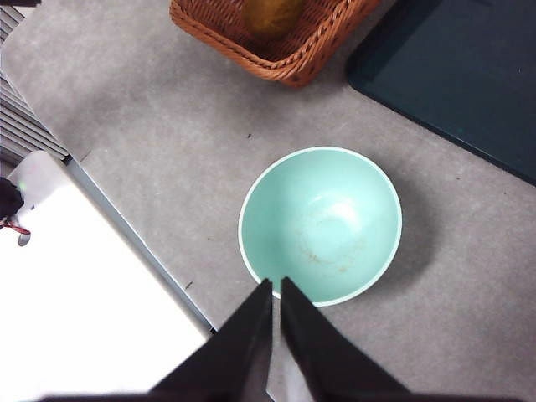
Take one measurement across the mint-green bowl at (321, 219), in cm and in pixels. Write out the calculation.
Actual span ≈ 11.9 cm
Edge pixels: (242, 207), (398, 243)
Apparent span = √((398 - 242)² + (243 - 207)²) = 160 px
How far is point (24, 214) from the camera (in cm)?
44.9
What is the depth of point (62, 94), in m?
0.510
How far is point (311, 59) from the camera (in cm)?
32.4
